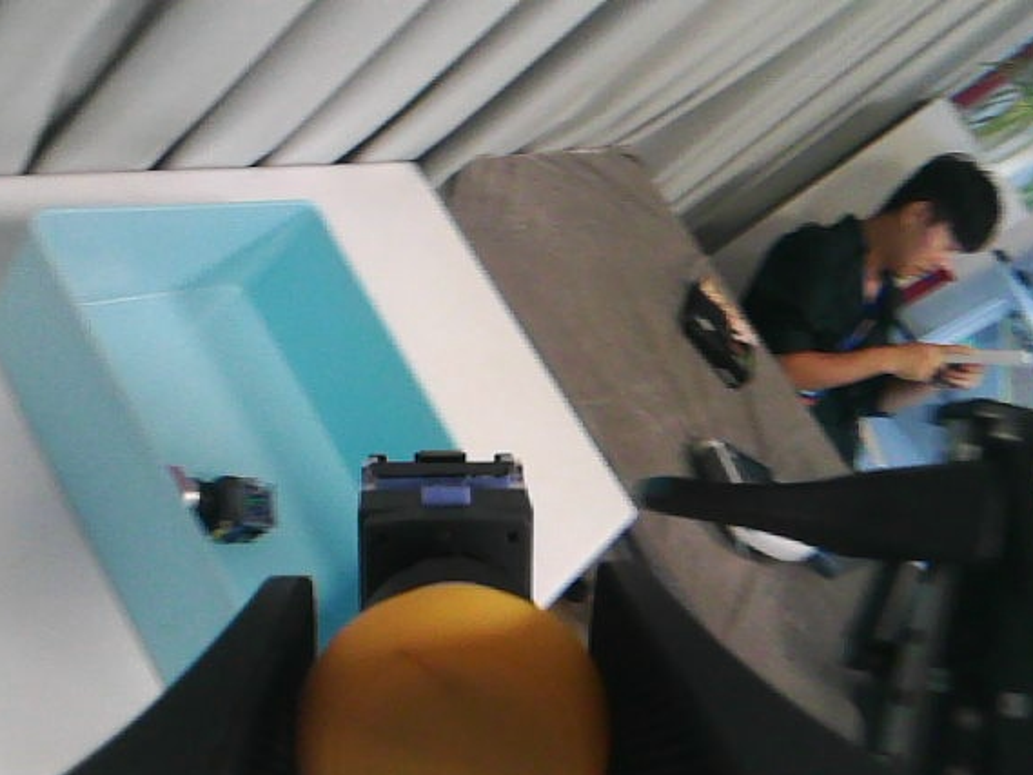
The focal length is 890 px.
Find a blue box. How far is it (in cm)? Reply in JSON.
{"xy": [207, 340], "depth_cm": 66.4}
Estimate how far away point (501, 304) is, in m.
1.014
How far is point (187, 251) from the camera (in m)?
0.620
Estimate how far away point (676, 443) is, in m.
1.162
